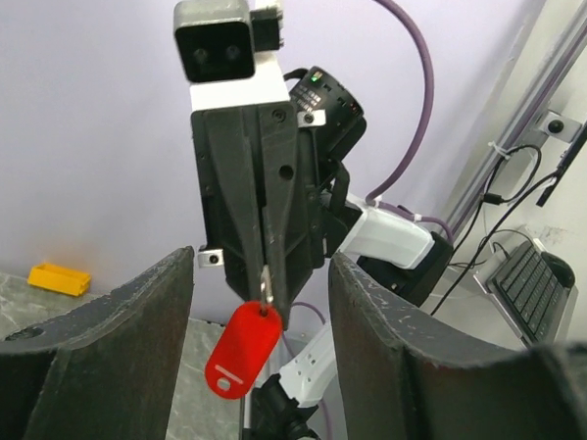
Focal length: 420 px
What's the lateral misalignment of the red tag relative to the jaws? left by 0.5 centimeters
